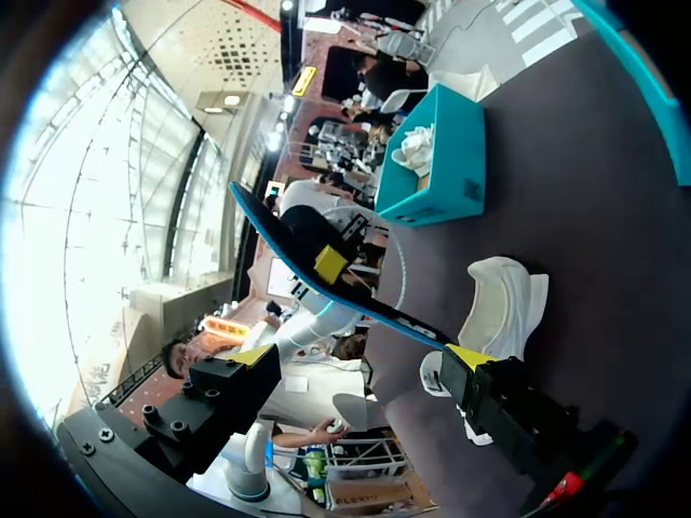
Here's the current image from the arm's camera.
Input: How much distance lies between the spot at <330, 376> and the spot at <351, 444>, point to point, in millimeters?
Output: They're about 1498 mm apart.
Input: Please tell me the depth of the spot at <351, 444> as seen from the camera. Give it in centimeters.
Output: It's roughly 172.6 cm from the lens.
